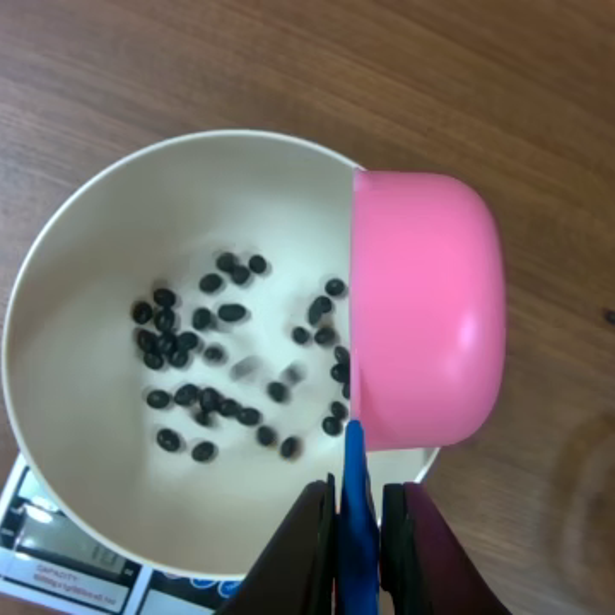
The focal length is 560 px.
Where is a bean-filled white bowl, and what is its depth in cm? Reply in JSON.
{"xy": [238, 190], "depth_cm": 24.3}
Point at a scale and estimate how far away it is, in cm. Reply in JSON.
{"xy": [43, 562], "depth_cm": 26.0}
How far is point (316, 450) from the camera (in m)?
0.263
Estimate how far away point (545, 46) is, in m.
0.366
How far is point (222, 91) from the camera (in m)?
0.324
